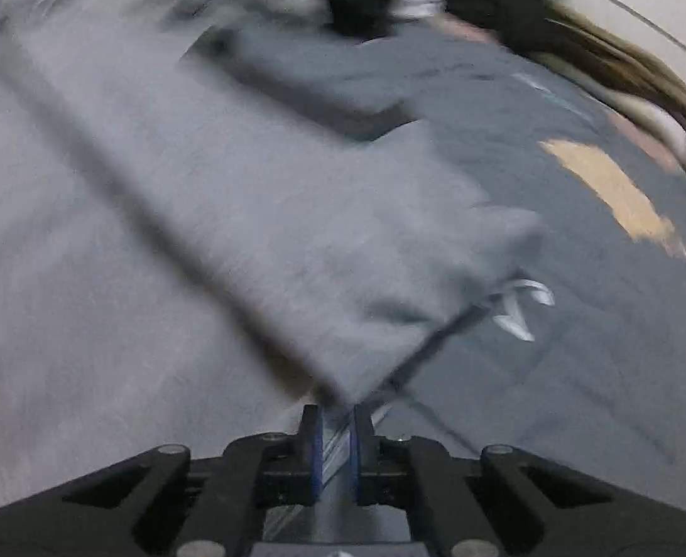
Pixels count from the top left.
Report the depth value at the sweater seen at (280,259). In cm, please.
21.5 cm, roughly.
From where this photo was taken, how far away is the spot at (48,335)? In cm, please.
Around 16.8 cm.
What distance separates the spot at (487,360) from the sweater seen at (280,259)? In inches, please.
It's about 4.9 in.
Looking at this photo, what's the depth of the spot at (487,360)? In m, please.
It's 0.245 m away.
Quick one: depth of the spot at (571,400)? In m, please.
Roughly 0.242 m from the viewpoint.
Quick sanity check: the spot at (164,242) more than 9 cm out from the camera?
Yes.
